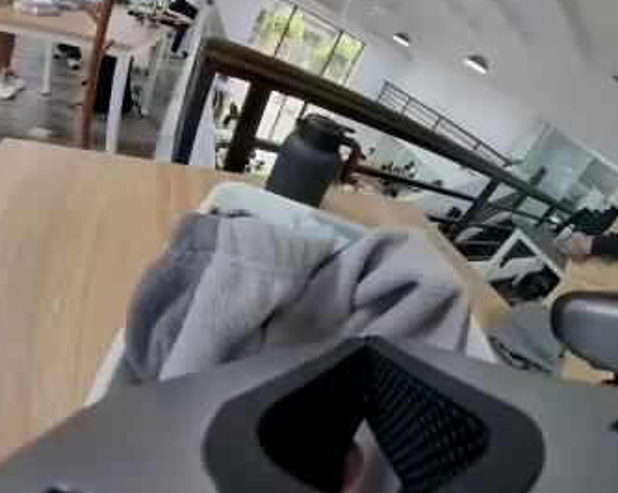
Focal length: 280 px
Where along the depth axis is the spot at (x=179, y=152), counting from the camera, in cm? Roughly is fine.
72 cm
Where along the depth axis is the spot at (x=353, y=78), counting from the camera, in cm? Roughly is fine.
627 cm
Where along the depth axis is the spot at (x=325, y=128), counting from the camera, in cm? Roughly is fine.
52 cm
